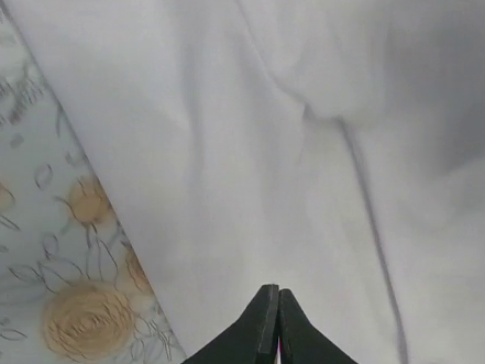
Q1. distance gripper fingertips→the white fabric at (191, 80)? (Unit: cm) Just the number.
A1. 9.9

